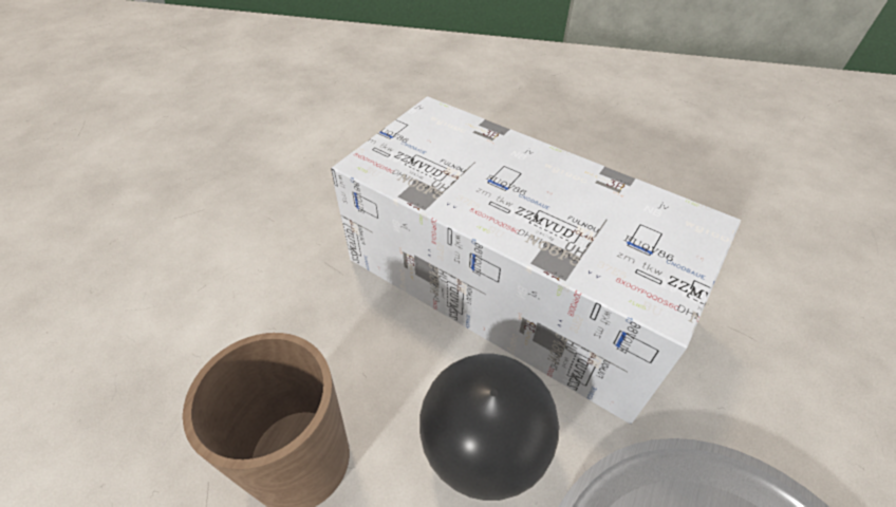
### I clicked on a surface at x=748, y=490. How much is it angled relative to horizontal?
22°.

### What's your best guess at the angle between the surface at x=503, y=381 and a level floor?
12°.

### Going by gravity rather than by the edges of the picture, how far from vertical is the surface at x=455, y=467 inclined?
26°.

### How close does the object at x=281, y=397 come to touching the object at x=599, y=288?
8.8 centimeters.

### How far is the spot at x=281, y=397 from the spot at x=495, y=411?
11.5 centimeters.

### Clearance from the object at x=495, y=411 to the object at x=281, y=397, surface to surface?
3.6 centimeters.

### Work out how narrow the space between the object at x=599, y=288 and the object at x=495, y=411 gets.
2.4 centimeters.

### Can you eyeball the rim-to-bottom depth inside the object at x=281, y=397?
7.1 centimeters.

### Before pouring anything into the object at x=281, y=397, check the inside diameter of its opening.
5.2 centimeters.

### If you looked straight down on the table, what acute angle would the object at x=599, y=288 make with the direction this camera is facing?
56°.

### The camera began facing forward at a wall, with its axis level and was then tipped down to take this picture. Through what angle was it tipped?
49°.

